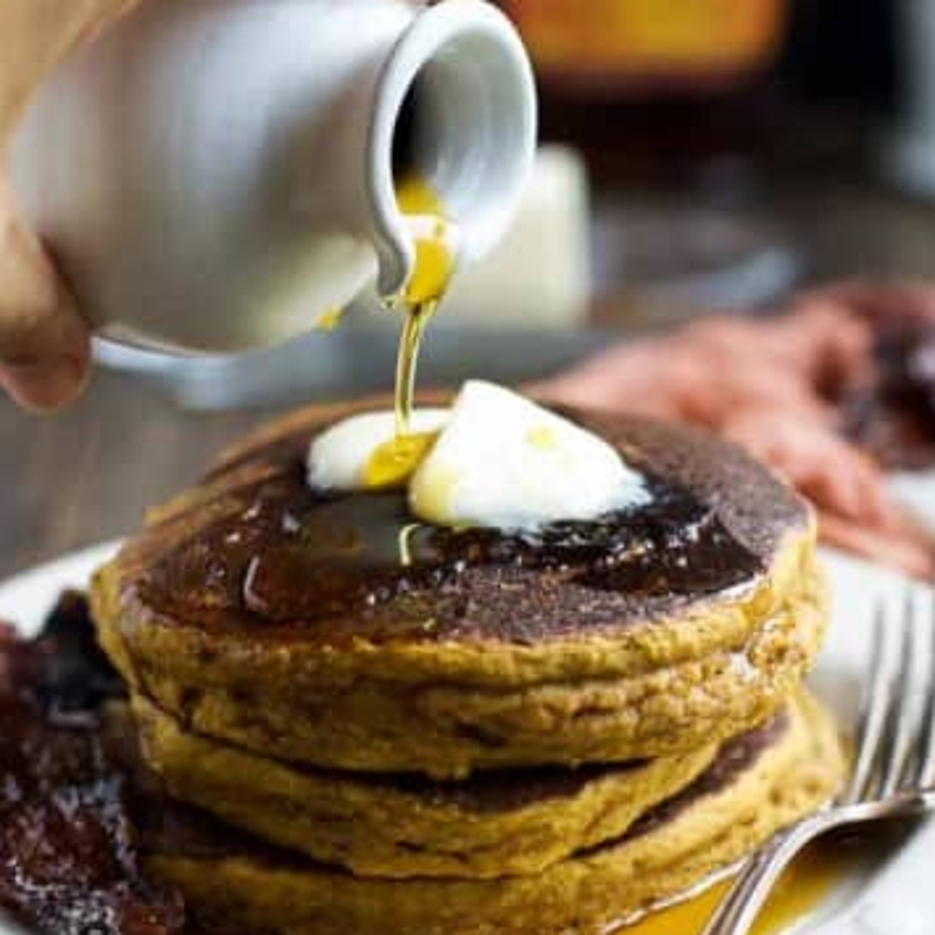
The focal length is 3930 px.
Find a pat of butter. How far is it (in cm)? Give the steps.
Pixel: (517, 467)
Edge pixels: (425, 459), (641, 478)
Apparent size = sqrt((641 - 425)^2 + (478 - 459)^2) = 217 px
True size: about 3.6 cm
Depth = focal length * true size / apparent size = 3930 * 3.6 / 217 = 65.2 cm
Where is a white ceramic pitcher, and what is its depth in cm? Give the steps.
Pixel: (269, 151)
Edge pixels: (27, 219), (528, 72)
Apparent size = sqrt((528 - 27)^2 + (219 - 72)^2) = 522 px
True size: about 8.0 cm
Depth = focal length * true size / apparent size = 3930 * 8.0 / 522 = 60.2 cm
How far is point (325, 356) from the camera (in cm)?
99.3
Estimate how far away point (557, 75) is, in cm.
119.4
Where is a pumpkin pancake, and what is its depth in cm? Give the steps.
Pixel: (467, 614)
Edge pixels: (98, 620), (825, 604)
Apparent size = sqrt((825 - 98)^2 + (620 - 604)^2) = 727 px
True size: about 11.7 cm
Depth = focal length * true size / apparent size = 3930 * 11.7 / 727 = 63.2 cm
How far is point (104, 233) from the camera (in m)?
0.603
